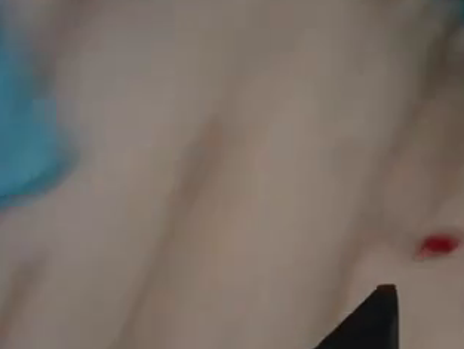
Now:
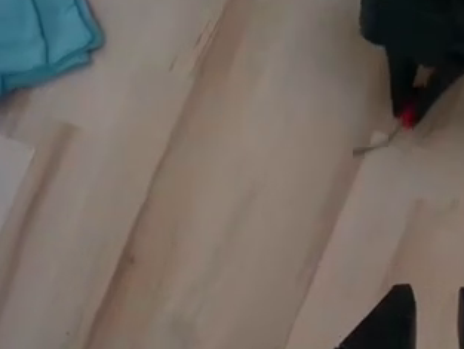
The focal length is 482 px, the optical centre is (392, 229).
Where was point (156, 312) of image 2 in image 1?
out of view
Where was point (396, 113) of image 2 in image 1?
moved
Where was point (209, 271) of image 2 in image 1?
out of view
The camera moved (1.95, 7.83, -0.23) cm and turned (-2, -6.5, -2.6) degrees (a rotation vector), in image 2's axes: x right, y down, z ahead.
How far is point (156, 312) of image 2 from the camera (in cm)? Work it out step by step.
Match in image 1: out of view, so can't triangulate
Depth: about 34.6 cm
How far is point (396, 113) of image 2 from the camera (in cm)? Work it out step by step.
Match in image 1: it moved, so can't triangulate
Depth: about 34.3 cm
